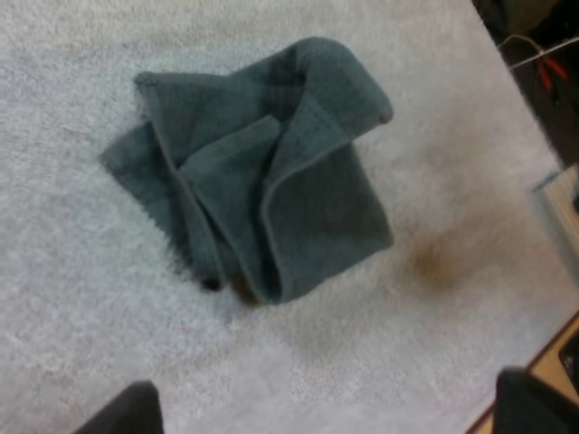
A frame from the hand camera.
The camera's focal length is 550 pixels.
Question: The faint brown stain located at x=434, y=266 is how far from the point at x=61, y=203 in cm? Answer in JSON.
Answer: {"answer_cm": 24}

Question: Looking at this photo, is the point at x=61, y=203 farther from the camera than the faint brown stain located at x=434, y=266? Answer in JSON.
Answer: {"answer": false}

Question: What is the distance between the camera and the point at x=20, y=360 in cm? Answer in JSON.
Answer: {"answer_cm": 22}

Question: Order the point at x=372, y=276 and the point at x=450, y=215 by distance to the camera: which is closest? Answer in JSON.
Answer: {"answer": "point at x=372, y=276"}

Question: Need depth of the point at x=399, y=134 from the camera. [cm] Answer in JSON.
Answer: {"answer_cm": 40}

